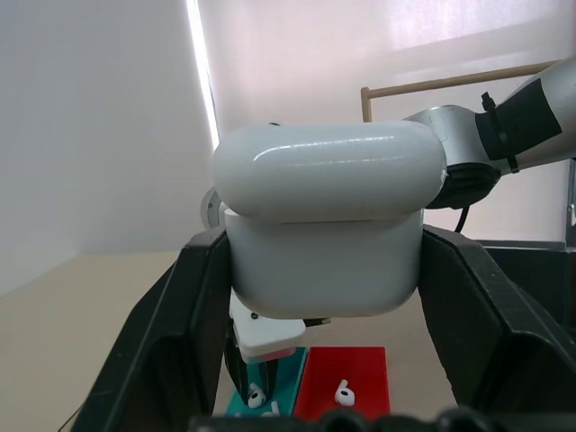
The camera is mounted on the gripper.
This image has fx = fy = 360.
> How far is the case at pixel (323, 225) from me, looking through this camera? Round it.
About 3 inches.
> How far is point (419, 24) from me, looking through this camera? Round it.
About 38 inches.
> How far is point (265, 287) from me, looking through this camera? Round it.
About 4 inches.
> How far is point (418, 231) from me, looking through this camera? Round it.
About 4 inches.
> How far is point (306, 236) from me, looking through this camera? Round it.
About 3 inches.
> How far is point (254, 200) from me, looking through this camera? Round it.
About 3 inches.
